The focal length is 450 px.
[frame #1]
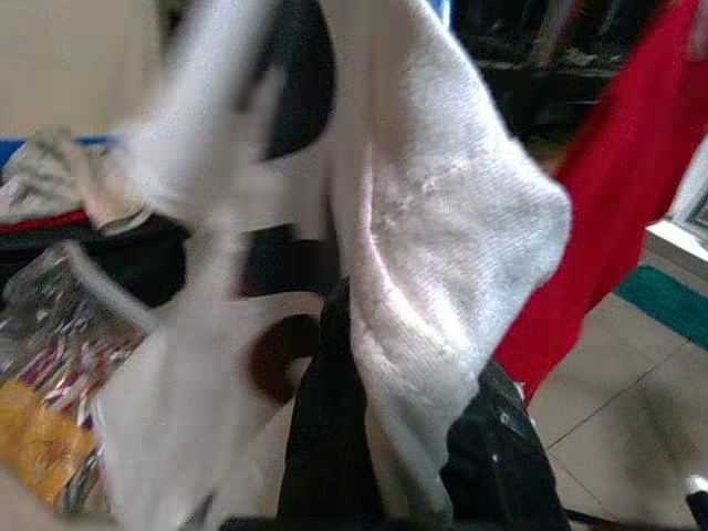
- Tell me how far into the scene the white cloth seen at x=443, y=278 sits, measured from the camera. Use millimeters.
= 58
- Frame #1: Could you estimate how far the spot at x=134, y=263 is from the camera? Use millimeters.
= 907
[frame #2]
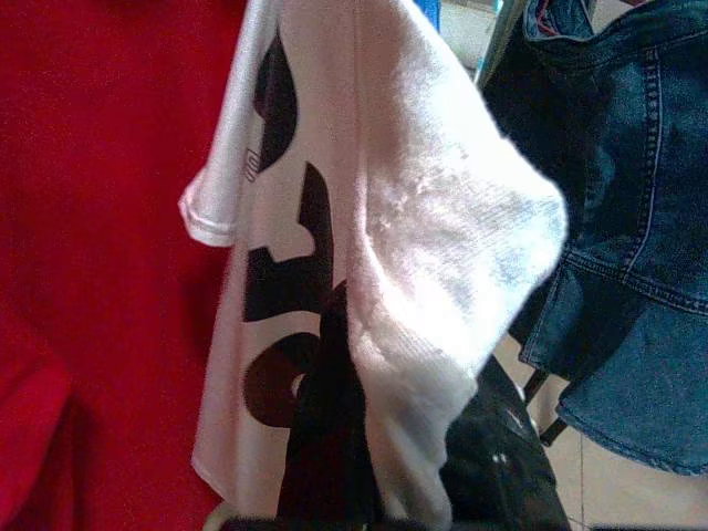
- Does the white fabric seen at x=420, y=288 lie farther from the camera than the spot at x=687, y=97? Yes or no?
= no
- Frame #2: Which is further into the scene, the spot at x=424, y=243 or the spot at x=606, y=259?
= spot at x=606, y=259
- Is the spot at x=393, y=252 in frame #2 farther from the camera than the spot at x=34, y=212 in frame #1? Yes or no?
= no
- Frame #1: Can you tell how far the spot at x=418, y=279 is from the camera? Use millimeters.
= 58
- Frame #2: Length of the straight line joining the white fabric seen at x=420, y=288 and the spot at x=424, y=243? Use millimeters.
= 6
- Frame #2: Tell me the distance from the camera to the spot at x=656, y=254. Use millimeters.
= 352
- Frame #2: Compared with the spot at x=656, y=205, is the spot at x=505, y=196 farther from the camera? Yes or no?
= no
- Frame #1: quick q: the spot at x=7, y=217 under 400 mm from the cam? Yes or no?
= no
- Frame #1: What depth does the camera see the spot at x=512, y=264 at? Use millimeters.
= 58
